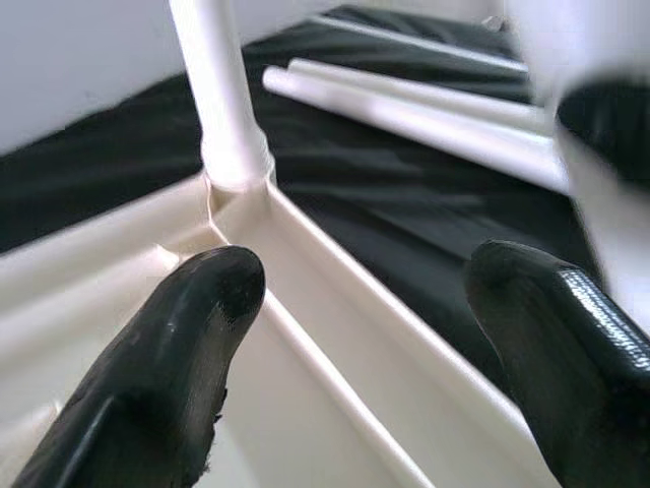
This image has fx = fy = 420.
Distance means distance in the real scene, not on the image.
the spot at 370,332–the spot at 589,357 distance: 7 in
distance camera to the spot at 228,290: 3 in
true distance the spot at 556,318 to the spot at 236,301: 2 in
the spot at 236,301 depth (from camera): 3 in
